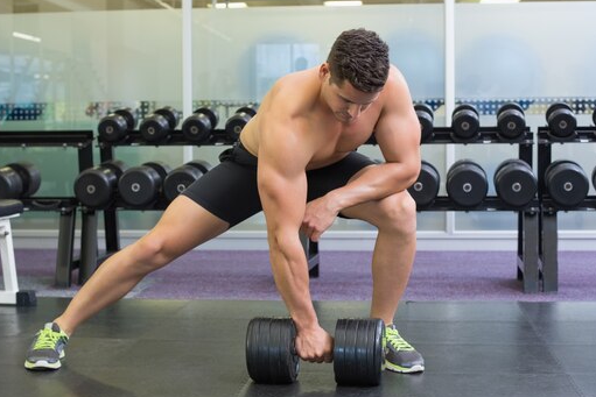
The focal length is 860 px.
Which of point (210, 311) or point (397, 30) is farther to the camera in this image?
point (397, 30)

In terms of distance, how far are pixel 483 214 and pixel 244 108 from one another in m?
1.88

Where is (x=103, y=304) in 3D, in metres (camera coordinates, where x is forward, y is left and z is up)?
(2.68, 0.61, -0.33)

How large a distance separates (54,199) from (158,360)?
2.02 m

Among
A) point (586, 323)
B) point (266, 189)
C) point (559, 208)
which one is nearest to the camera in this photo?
point (266, 189)

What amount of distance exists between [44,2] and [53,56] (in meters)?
0.39

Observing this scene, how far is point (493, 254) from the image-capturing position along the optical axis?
5.72 meters

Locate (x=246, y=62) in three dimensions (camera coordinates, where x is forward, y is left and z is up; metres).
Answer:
(6.00, 0.36, 0.96)

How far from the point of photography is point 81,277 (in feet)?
14.7

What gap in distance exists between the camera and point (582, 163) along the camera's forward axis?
5.85 m

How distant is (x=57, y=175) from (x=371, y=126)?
4274 millimetres

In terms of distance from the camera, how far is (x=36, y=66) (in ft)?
20.2

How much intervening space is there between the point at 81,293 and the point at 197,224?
0.48 meters

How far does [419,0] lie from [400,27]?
22cm

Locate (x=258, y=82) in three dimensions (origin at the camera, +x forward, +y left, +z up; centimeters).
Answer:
(600, 28, 82)

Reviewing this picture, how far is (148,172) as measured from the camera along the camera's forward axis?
4.42m

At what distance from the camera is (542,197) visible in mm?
4426

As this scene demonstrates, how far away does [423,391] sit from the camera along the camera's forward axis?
94.5 inches

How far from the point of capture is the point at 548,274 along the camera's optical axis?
427 centimetres

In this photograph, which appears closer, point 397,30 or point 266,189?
point 266,189

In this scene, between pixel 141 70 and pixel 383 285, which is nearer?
pixel 383 285

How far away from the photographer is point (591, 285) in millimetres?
4437

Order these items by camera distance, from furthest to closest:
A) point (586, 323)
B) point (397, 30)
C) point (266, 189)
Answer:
1. point (397, 30)
2. point (586, 323)
3. point (266, 189)
